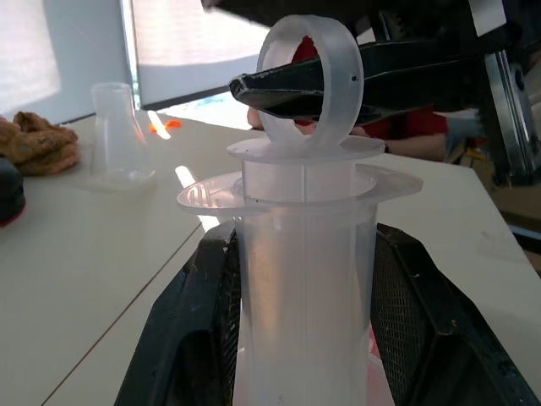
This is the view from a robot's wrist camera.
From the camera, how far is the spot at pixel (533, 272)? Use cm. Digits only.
37.1
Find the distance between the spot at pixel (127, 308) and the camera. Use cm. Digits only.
28.4
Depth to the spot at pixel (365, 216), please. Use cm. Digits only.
8.0
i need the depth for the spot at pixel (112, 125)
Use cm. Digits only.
43.9
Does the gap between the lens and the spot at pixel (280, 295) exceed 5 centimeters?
Yep.
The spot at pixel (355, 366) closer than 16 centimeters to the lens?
Yep.
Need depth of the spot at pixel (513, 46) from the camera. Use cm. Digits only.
8.5
